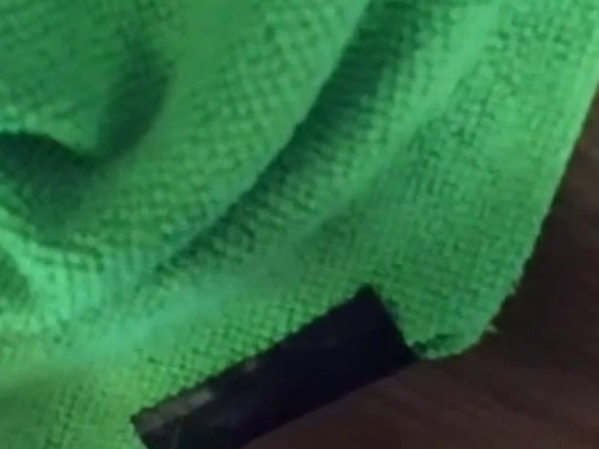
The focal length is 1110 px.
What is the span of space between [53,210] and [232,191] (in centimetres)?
2.6

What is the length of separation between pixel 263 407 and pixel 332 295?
24mm

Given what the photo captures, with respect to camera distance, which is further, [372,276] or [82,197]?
[372,276]

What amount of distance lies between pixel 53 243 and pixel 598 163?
0.09 metres

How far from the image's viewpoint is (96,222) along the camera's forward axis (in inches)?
5.86

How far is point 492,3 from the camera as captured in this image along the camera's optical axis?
15.5cm

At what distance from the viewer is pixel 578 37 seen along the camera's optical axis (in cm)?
16.5

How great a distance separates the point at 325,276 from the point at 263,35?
0.185 feet

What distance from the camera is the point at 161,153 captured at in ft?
0.48

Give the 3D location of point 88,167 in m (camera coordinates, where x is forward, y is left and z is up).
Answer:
(0.159, 0.029, 0.008)

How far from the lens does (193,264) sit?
165 millimetres

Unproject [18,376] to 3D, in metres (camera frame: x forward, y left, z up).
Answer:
(0.178, 0.045, -0.024)

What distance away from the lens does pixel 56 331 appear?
168mm

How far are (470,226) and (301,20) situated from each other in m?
0.06

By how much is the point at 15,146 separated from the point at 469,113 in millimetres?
67

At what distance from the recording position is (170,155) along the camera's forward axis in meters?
0.15

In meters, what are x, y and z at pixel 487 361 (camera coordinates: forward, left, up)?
(0.198, -0.034, -0.025)

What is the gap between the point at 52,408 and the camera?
0.19m

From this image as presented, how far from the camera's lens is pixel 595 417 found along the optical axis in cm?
20.6
